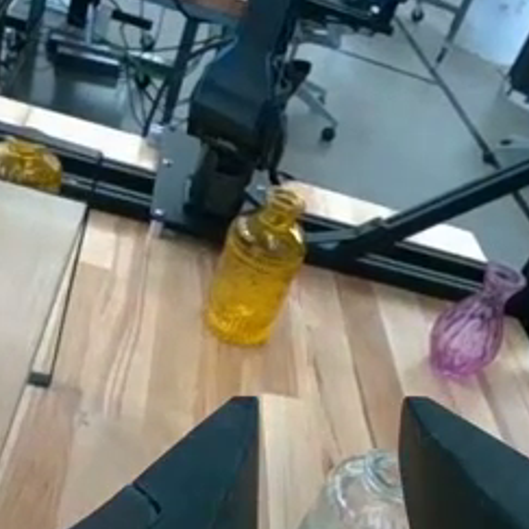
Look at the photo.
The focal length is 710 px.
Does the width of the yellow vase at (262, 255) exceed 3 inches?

No

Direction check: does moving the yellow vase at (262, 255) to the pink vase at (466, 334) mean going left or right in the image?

Right

